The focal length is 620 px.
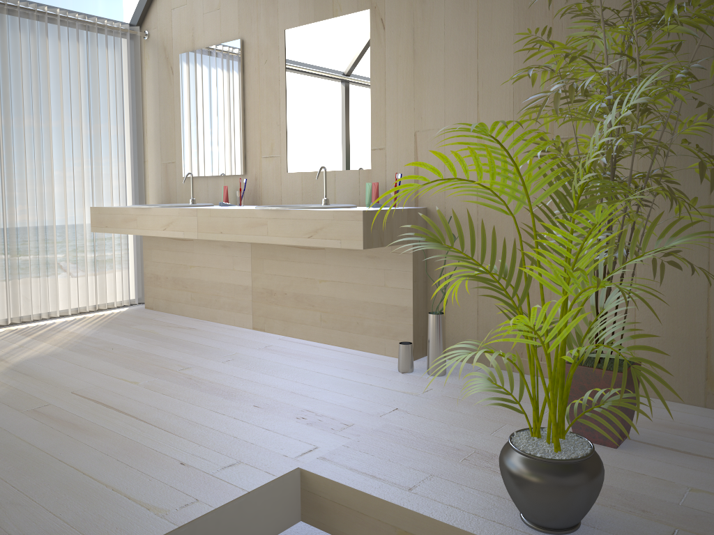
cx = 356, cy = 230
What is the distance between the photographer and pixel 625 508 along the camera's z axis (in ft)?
5.43

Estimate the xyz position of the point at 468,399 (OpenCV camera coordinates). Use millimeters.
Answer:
(460, 696, 2538)

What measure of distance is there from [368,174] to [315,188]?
16.0 inches

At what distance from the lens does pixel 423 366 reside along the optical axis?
3031 millimetres

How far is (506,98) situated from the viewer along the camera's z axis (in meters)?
2.87

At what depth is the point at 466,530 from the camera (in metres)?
1.56

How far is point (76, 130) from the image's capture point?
428cm

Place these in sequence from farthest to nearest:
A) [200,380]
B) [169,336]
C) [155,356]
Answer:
[169,336]
[155,356]
[200,380]

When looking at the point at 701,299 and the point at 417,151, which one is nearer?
the point at 701,299

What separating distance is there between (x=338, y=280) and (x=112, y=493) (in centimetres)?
180

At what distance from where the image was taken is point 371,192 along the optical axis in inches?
130

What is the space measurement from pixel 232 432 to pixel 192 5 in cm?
318

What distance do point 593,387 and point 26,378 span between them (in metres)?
2.48

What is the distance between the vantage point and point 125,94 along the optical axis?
15.0 feet

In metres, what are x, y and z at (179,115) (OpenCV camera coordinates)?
(-1.28, -0.83, 4.45)

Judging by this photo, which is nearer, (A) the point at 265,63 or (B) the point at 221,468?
(B) the point at 221,468

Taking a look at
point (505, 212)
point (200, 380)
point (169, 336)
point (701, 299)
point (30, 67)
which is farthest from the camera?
point (30, 67)

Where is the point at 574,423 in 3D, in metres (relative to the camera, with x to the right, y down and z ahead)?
(0.75, 0.66, 2.11)

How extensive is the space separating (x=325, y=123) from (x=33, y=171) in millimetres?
2002

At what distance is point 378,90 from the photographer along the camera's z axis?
10.9ft

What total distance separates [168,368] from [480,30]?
2.23 m

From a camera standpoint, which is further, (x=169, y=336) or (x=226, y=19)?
(x=226, y=19)

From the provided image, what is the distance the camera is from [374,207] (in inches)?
123
